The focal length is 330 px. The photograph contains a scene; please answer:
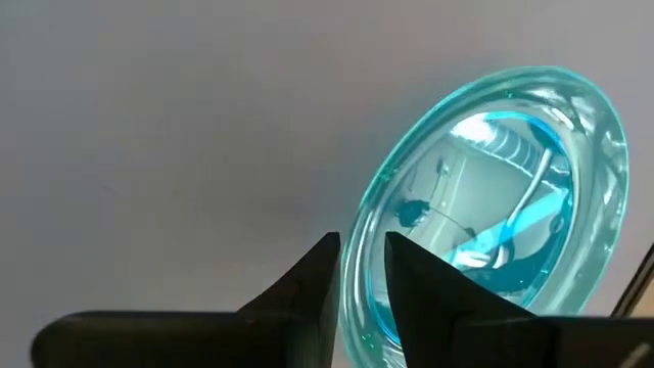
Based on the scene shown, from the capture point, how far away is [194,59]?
0.096 meters

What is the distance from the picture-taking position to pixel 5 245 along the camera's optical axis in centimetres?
9.4

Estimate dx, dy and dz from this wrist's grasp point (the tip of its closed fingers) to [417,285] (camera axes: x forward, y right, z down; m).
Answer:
(-0.035, 0.010, 0.003)

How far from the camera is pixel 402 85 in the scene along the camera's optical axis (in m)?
0.124

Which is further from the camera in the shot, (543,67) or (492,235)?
(492,235)

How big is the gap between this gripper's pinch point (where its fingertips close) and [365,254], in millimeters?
36

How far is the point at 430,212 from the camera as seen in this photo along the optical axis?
0.150 meters

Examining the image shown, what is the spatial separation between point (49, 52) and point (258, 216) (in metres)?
0.073

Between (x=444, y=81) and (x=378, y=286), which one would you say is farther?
(x=378, y=286)

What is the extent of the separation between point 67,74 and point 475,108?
14.3 cm

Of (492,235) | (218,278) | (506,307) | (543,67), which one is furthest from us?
(492,235)

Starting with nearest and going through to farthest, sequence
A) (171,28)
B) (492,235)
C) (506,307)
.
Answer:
1. (506,307)
2. (171,28)
3. (492,235)

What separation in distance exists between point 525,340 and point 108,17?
113 mm

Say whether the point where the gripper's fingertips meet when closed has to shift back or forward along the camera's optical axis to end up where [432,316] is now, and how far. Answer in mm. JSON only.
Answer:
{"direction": "back", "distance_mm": 42}

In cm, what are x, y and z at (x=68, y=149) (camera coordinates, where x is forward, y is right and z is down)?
(9.2, -7.3, -1.1)

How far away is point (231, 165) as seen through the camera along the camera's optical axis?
0.110 meters

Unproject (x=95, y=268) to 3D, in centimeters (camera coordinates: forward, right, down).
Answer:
(10.5, -7.5, 2.6)

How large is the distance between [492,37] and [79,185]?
15.6 cm

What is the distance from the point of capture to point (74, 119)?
9.0cm

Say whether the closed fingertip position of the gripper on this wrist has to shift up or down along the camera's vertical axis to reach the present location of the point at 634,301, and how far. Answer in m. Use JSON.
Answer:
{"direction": "down", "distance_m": 0.074}

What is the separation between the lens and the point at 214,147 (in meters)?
0.106

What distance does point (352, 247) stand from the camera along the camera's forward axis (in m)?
0.140

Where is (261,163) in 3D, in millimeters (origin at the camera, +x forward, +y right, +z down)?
(113, -24, -8)

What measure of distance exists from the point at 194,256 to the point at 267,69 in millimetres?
68

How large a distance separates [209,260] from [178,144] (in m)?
0.043

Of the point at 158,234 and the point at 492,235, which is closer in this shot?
the point at 158,234

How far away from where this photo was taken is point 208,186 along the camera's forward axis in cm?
11.0
